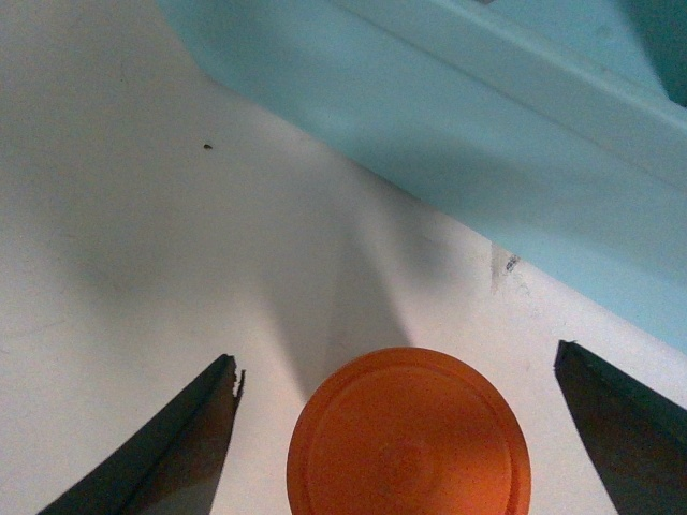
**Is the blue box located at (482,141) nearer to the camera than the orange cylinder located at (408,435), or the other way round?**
The orange cylinder

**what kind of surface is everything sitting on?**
a plain whitish surface with a few marks

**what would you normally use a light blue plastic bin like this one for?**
it's normally used for holding or storing things.

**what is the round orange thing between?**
the two dark gripper fingers

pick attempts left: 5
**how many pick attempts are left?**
there are 5 pick attempts left.

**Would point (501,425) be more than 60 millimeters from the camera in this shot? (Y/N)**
Y

